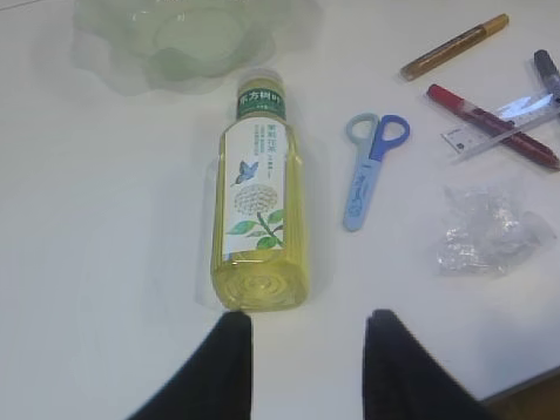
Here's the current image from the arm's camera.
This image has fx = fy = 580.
[request] If I slice the image with a vertical cut through the gripper, which piece, right or left, would not contain the scissors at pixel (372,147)?
[reply] left
[request] Pushing the scissors leftward: does that bring it nearer the image centre?
[reply] yes
